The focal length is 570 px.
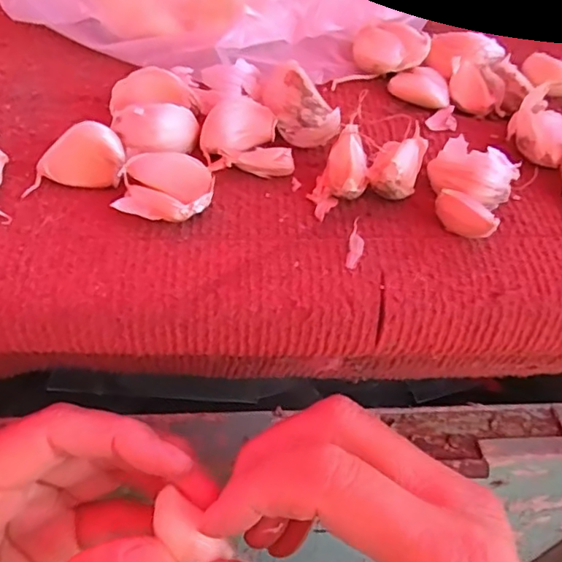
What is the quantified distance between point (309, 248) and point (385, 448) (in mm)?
72

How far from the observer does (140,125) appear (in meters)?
0.21

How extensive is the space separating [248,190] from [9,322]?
0.10 meters

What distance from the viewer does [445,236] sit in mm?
208

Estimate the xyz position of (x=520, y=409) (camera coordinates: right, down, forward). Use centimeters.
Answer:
(12.5, 6.7, 29.5)

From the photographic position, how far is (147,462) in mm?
187

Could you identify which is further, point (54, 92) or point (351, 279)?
point (54, 92)

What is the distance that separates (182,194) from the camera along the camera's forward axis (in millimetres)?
196

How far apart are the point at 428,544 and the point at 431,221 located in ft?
0.37

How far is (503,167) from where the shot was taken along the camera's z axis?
212 mm

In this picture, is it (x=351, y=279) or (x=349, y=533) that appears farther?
(x=351, y=279)

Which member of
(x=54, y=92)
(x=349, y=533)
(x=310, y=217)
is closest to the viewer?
(x=349, y=533)

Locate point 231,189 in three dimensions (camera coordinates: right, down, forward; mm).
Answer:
(-19, -35, 217)

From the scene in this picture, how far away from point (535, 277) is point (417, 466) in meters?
0.08

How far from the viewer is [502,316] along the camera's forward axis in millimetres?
197

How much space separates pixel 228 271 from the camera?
192mm

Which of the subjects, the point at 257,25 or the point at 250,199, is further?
the point at 257,25

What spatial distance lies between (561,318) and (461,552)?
0.09 m

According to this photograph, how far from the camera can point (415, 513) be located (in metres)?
0.15

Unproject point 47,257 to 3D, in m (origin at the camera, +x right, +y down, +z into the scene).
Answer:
(-0.078, -0.008, 0.190)

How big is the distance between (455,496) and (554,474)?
161mm

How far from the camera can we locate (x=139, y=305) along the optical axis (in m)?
0.18

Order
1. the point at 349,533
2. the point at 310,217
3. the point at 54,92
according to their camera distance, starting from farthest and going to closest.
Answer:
the point at 54,92 > the point at 310,217 > the point at 349,533
